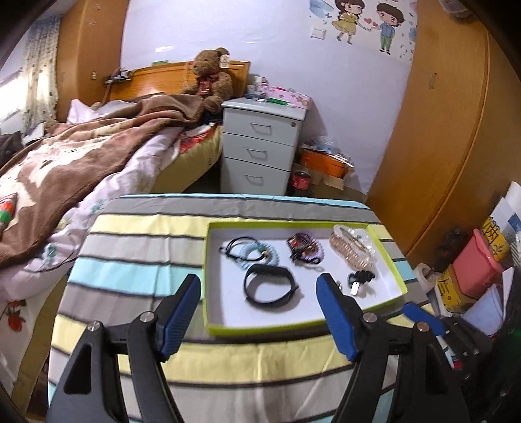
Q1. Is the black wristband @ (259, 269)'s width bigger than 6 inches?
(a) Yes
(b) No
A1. b

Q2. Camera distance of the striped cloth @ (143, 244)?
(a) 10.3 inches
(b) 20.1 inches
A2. a

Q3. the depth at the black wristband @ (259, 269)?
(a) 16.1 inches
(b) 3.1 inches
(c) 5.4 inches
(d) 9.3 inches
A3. d

